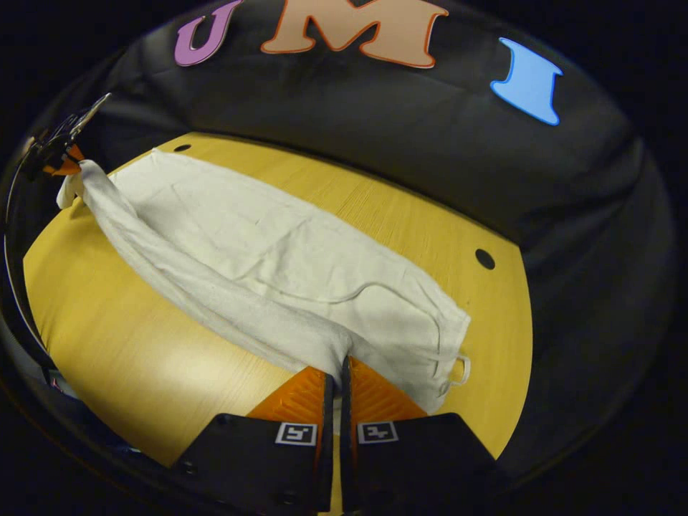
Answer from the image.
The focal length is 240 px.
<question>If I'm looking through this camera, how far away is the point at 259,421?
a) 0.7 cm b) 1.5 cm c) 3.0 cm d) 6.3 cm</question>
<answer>d) 6.3 cm</answer>
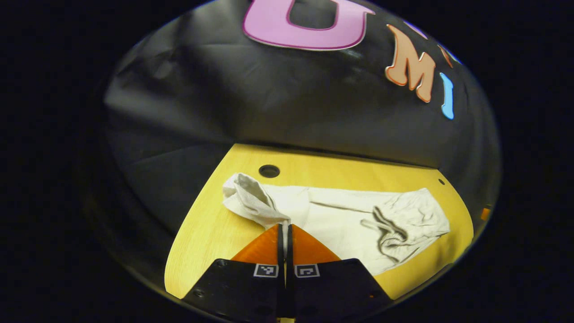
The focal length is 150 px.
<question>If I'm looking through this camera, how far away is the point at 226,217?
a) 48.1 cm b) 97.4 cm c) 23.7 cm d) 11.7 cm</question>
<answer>c) 23.7 cm</answer>
